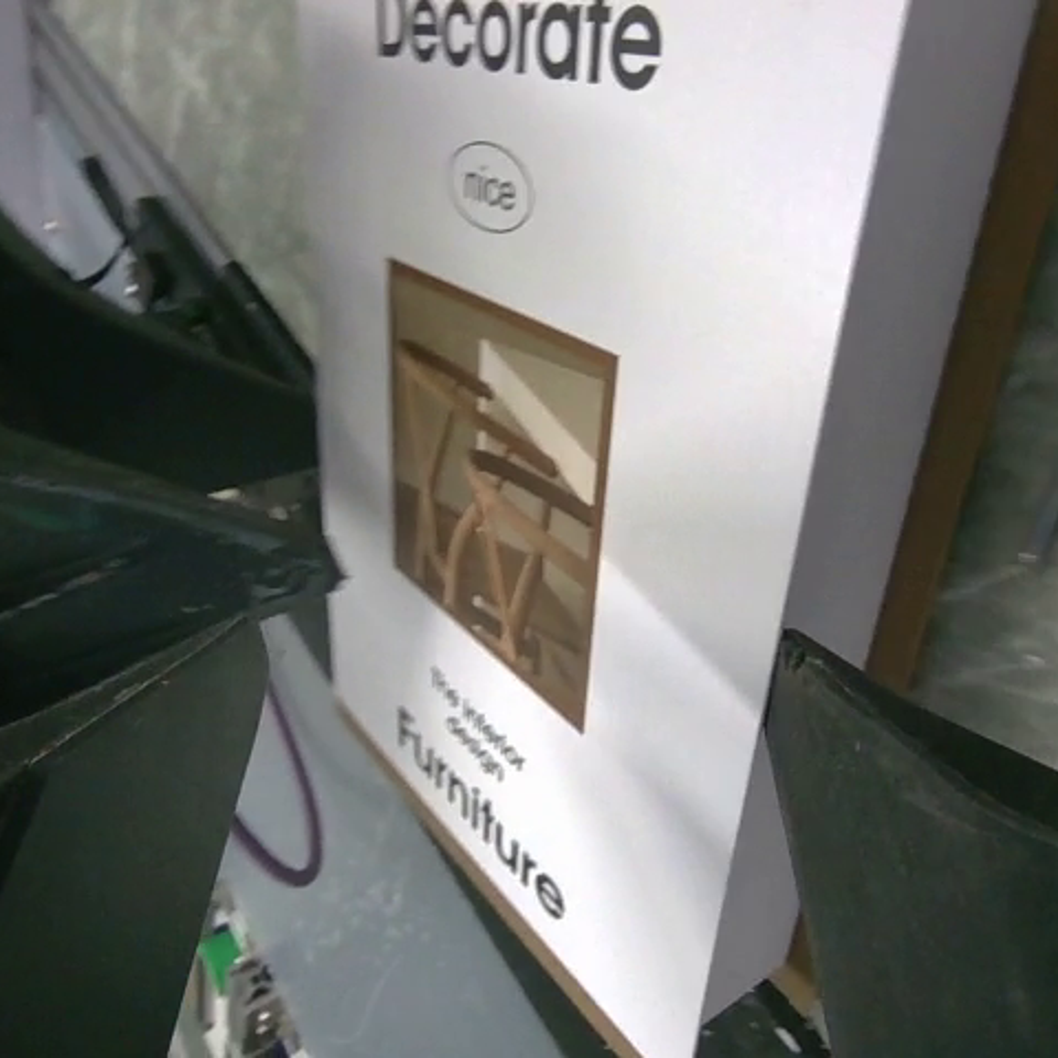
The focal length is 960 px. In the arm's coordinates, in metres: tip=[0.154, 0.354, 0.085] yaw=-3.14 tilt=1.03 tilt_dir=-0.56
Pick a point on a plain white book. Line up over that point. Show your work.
Plain white book: at (624, 181)
Where the gripper would land: (628, 602)
Offset right in the image ≈ -0.004 m
Offset up in the image ≈ 0.067 m
Image right, in the arm's axes = (cos(yaw), sin(yaw)) = (cos(-3.14), sin(-3.14)) = (-1.000, -0.002)
Image up, in the arm's axes = (-sin(yaw), cos(yaw)) = (0.002, -1.000)
Move = offset right * image right + offset up * image up = -0.004 * (-1.000, -0.002) + 0.067 * (0.002, -1.000) = (0.004, -0.067) m
Target = tip + move = (0.154, 0.354) + (0.004, -0.067) = (0.158, 0.287) m
Distance to move = sqrt(0.004^2 + (-0.067)^2) = 0.067 m
Lined up before the move (within 0.02 m)? 0.067 >= 0.02, so no
